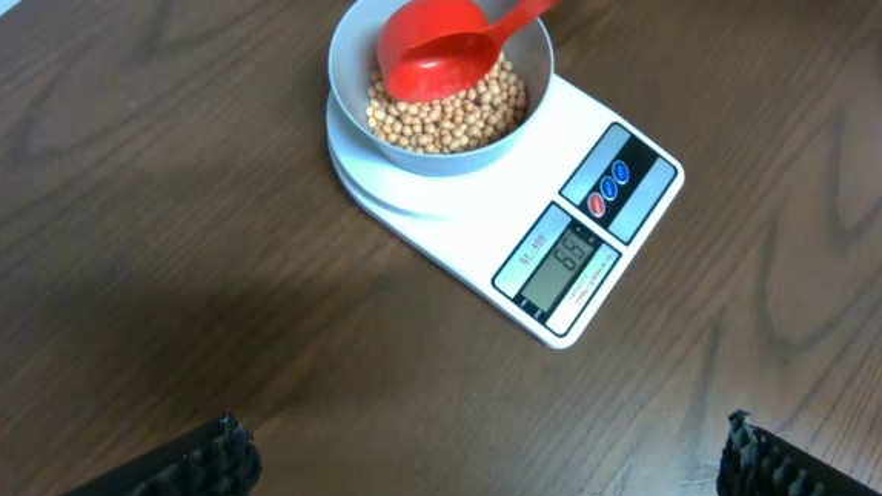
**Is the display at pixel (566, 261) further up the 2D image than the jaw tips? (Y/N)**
Y

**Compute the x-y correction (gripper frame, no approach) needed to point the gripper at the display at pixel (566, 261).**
Right: 0.046 m, down: 0.055 m

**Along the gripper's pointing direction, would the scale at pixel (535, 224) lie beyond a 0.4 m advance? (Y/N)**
N

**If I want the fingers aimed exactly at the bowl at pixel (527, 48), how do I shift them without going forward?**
Right: 0.021 m, up: 0.064 m

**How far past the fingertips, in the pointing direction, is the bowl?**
About 0.247 m

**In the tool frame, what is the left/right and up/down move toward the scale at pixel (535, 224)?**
Right: 0.027 m, down: 0.035 m

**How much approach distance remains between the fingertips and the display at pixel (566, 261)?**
About 0.210 m

